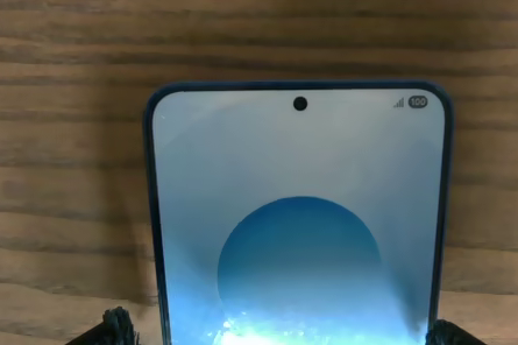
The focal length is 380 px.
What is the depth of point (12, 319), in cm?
10.8
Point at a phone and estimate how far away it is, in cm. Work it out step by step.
Location: (298, 167)
Opposite edges: (155, 250), (441, 250)
Size in pixels = 441 - 155 = 286 px
Real size ≈ 7.5 cm
Distance = focal length * real size / size in pixels = 380 * 7.5 / 286 = 10.0 cm
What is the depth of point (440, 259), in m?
0.10
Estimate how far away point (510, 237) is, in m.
0.11
